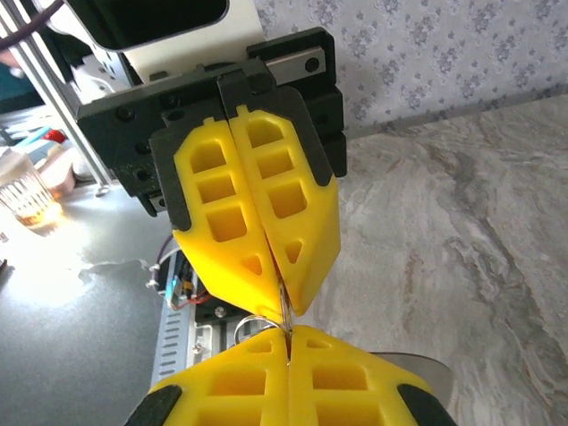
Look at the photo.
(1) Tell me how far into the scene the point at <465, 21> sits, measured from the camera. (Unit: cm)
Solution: 63.5cm.
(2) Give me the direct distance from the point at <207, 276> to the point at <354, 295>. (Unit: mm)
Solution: 357mm.
